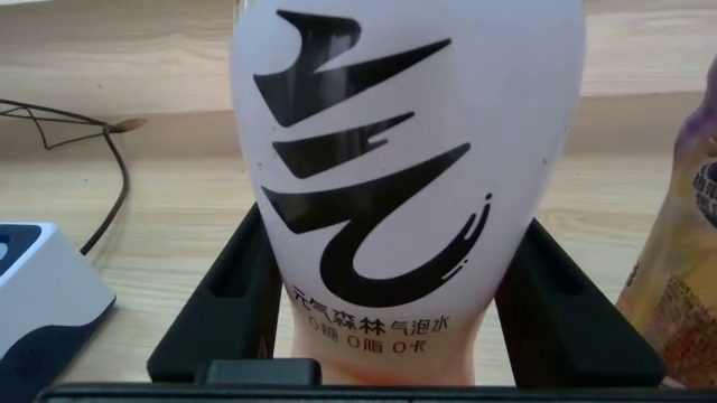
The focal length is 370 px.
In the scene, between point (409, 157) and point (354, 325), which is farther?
point (354, 325)

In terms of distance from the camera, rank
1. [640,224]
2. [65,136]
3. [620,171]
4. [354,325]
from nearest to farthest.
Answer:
[354,325] < [640,224] < [620,171] < [65,136]

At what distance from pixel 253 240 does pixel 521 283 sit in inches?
2.70

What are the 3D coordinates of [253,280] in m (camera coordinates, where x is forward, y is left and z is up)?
(0.084, 0.024, -0.018)

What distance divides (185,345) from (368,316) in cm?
3.7

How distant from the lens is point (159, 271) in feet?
0.845

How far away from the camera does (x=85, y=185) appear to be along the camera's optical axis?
14.68 inches

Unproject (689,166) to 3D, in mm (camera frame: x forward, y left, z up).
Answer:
(86, -79, 9)

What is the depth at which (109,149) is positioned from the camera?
1.437 ft

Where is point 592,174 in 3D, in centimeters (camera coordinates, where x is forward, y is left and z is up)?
(29.3, -19.1, 2.3)

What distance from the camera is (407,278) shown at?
7.5cm

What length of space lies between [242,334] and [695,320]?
0.365 feet

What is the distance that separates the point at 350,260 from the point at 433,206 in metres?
0.020

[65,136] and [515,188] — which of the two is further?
[65,136]

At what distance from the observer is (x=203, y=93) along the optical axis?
486 mm

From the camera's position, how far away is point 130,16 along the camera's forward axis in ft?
1.437

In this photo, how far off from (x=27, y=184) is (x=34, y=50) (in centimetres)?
22.2

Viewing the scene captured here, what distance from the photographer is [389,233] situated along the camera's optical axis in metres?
0.069

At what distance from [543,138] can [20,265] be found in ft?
0.768

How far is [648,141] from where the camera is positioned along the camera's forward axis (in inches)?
12.50

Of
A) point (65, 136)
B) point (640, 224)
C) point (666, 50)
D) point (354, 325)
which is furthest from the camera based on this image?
point (65, 136)

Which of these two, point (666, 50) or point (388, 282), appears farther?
point (666, 50)

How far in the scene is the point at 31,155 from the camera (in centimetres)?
45.0
